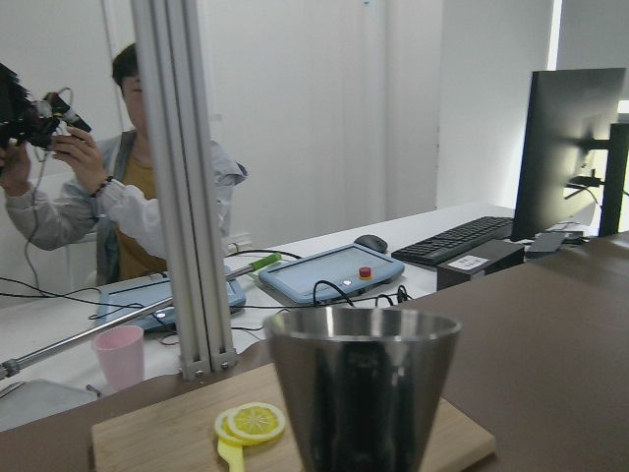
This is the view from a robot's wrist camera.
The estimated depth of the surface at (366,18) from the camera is 93.2in.
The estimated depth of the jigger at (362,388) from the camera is 6.7in.
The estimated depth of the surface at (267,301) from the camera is 39.9in.
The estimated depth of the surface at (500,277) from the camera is 31.8in.
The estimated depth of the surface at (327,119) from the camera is 109.7in.
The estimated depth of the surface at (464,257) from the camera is 39.9in.
